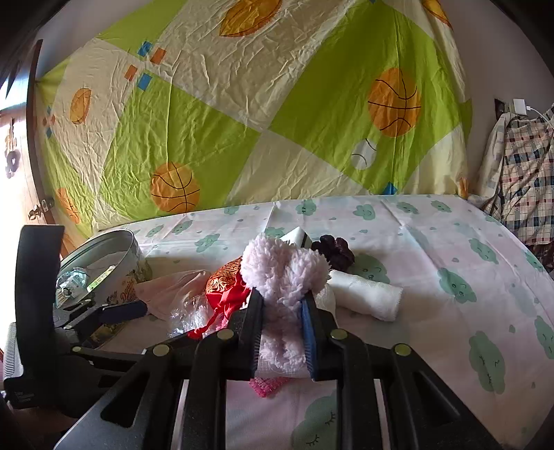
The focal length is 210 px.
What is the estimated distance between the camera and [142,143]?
407mm

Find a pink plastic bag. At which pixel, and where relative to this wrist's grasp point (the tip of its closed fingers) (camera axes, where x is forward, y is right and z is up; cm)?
[166, 291], offset (10.7, -14.4, -3.0)

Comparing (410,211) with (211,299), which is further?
(410,211)

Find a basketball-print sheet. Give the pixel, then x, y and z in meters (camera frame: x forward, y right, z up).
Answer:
(242, 121), at (0.387, -0.075, 0.241)

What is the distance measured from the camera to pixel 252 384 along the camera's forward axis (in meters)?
0.139

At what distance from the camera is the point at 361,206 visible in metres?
0.410

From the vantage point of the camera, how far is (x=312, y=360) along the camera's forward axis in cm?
6.8

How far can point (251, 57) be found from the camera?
0.310 metres

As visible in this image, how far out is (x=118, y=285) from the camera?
207mm

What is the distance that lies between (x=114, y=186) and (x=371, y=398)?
69.4cm

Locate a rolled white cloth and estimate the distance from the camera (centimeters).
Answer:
(367, 294), 17.7 centimeters

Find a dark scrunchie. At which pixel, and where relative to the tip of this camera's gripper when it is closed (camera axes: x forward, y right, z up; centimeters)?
[334,251], offset (11.8, 6.4, 2.1)

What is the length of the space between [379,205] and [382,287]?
27.9cm

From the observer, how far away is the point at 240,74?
0.331 meters

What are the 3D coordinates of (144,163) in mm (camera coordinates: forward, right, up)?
(435, -341, 189)

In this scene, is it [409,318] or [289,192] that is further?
[289,192]

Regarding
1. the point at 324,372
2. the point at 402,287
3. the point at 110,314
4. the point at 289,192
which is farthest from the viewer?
the point at 289,192

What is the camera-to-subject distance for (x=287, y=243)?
129 mm

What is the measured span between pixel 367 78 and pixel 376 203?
278mm

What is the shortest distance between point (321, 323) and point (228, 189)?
45.5cm

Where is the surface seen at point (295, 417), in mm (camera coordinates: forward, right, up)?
(113, 12, -129)
